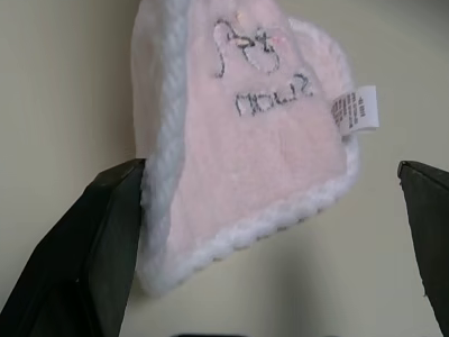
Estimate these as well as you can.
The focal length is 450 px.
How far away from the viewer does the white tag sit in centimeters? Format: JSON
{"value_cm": 21.5}

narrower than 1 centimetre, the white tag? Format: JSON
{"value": false}

